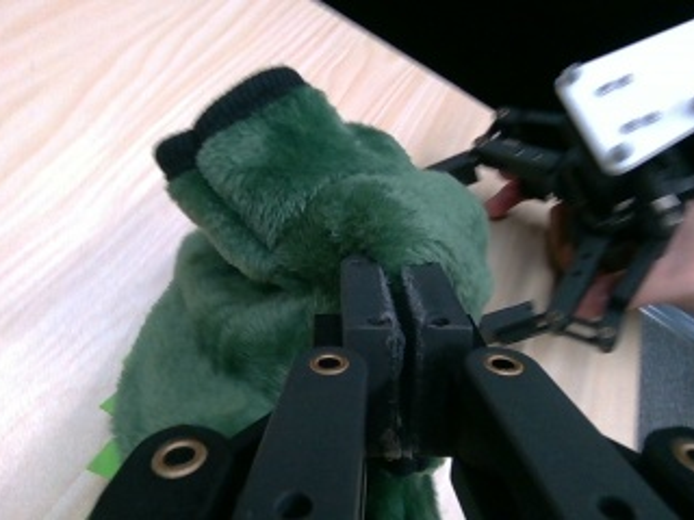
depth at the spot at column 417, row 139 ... 33.4 centimetres
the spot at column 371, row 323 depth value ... 8.2 centimetres
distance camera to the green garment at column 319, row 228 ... 12.5 centimetres
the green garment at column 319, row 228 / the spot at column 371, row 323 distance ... 4.9 centimetres
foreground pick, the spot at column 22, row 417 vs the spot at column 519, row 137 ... the spot at column 22, row 417
